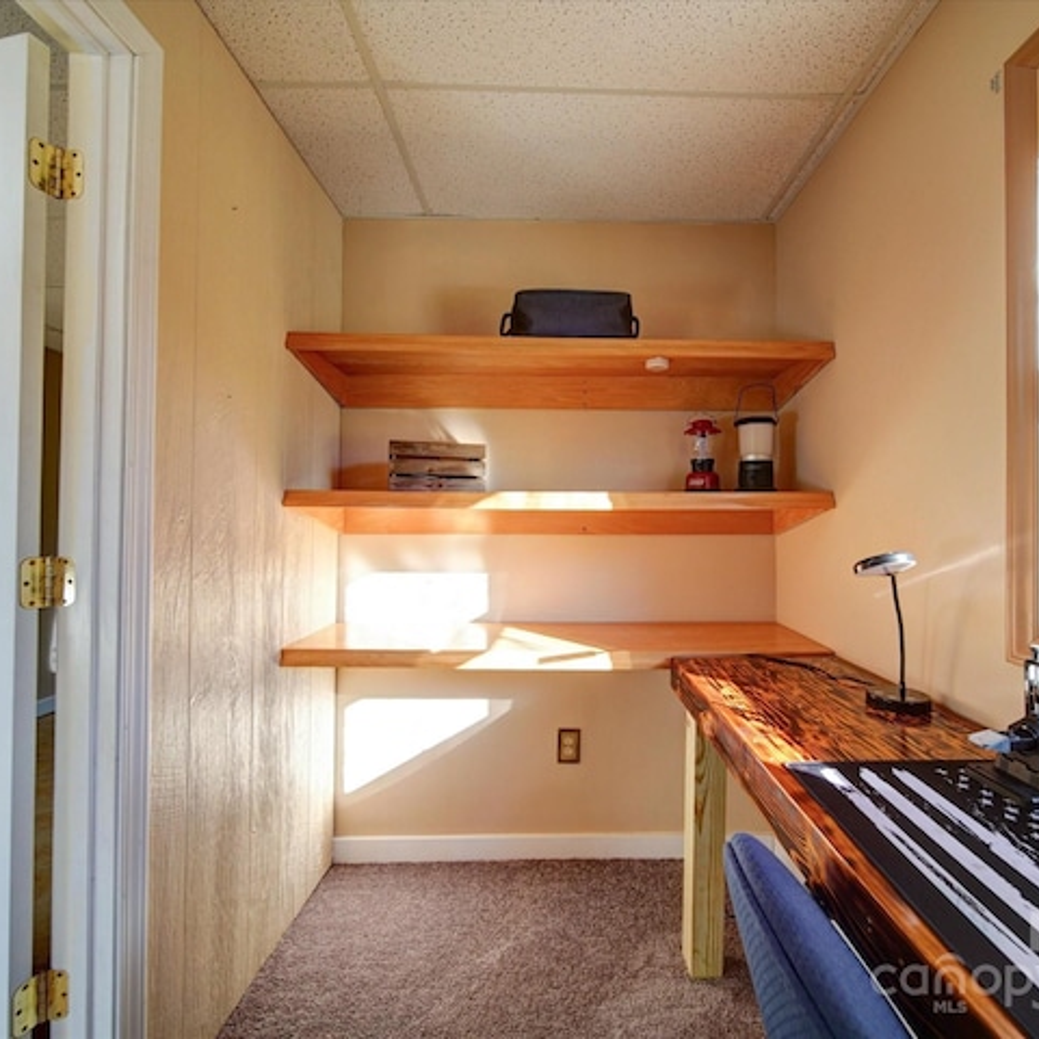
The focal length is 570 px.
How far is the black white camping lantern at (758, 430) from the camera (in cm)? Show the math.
Edges: (755, 383), (755, 491)
Physical size ≈ 34.7 cm
Size in the image = 491 − 383 = 108 px
Distance = focal length × physical size ÷ size in the image = 570 × 34.7 ÷ 108 = 183.1 cm
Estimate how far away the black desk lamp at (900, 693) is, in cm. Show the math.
Edges: (882, 552), (900, 716)
Physical size ≈ 33.0 cm
Size in the image = √((900 − 882)² + (716 − 552)²) = 165 px
Distance = focal length × physical size ÷ size in the image = 570 × 33.0 ÷ 165 = 114.0 cm
